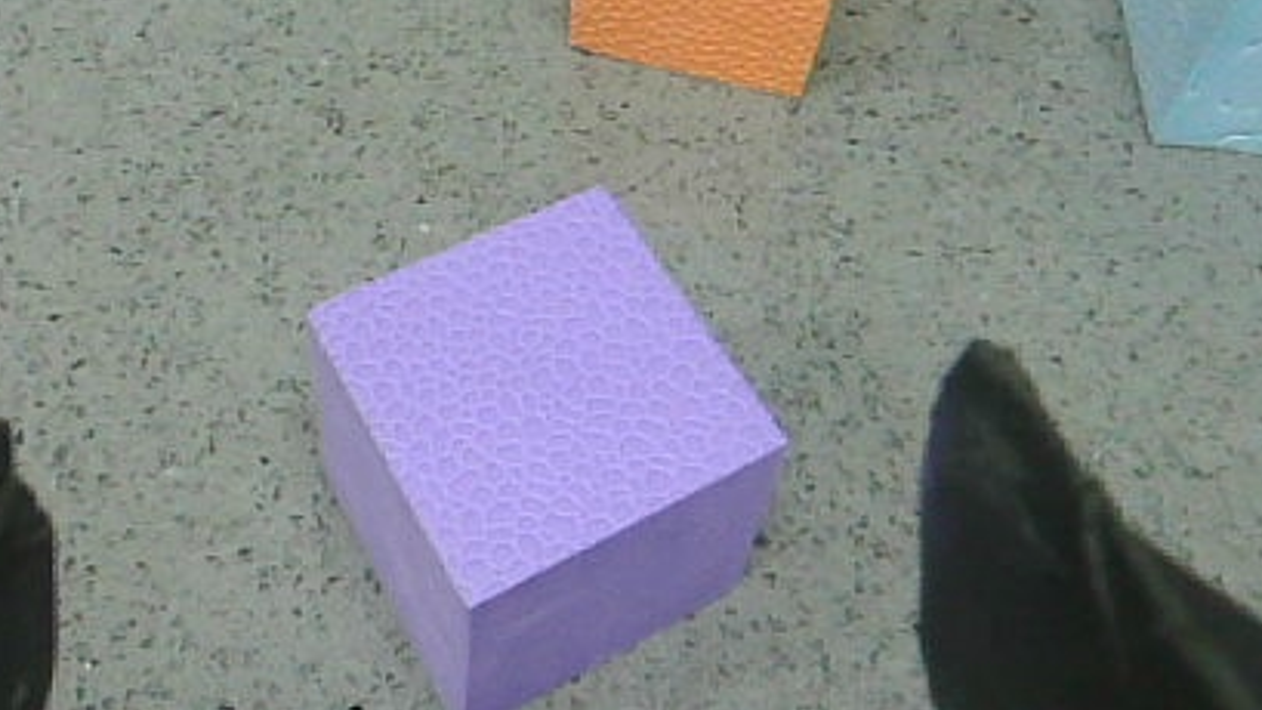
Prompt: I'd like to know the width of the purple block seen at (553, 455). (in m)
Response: 0.074 meters

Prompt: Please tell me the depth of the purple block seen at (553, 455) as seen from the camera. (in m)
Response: 0.242 meters

